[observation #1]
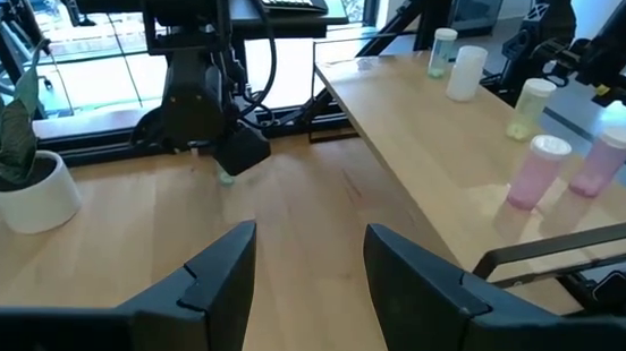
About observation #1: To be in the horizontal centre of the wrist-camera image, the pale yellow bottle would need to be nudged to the left.
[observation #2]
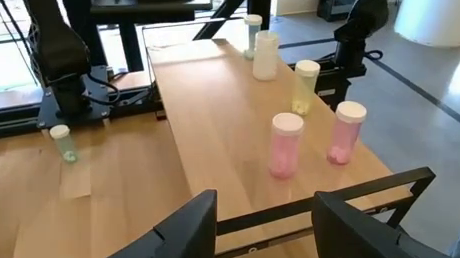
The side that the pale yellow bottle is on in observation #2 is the right.
